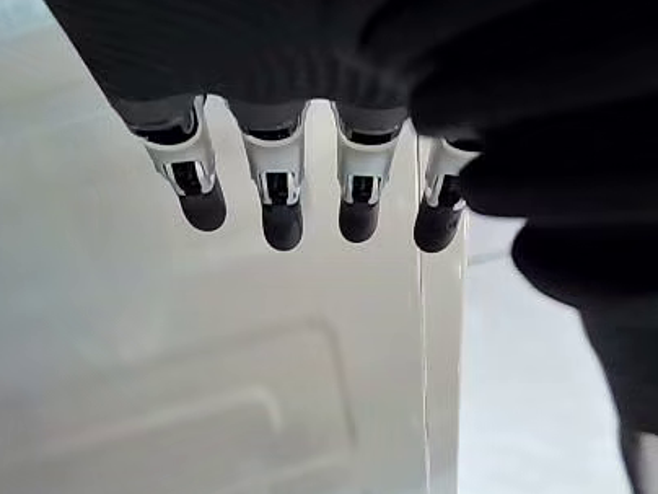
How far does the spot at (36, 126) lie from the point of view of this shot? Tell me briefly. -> The depth is 15 cm.
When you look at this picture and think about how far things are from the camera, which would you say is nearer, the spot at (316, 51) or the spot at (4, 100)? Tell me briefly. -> Should be the spot at (316, 51).
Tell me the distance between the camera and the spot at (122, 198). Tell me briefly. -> That's 17 cm.
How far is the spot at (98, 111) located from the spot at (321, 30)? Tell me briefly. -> Around 11 cm, point to point.
